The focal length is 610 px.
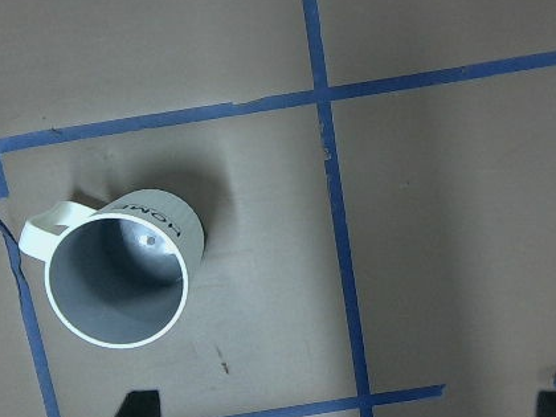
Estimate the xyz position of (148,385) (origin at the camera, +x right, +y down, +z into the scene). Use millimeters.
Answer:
(-99, 137, 482)

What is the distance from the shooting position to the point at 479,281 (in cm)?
46.1

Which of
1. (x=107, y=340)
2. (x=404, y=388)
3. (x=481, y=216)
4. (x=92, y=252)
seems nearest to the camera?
(x=107, y=340)

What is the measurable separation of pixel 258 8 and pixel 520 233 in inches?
9.90

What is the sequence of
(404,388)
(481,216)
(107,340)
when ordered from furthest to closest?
(404,388)
(481,216)
(107,340)

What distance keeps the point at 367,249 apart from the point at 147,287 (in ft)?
0.54

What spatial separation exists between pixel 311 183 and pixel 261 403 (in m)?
0.18

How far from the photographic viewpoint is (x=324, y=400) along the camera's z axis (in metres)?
0.48

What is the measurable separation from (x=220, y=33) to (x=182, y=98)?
53 mm

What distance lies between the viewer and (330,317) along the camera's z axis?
468 millimetres

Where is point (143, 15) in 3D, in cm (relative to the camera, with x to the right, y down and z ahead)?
(-9.3, -13.4, 42.2)

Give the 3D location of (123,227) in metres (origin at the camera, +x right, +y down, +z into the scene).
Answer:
(-0.112, 0.013, 0.450)

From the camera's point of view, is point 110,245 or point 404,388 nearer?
point 110,245

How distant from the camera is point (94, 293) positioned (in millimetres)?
409

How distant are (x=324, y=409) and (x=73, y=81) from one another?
12.18 inches

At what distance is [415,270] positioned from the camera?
459mm

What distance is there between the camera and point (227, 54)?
1.403ft

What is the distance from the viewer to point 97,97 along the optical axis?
17.13 inches

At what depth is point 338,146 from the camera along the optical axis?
44.0 centimetres

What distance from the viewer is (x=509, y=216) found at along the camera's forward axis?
17.71 inches

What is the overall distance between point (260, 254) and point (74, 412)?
19.2cm

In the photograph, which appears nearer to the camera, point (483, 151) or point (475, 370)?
point (483, 151)

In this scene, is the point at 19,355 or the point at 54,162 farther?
the point at 19,355
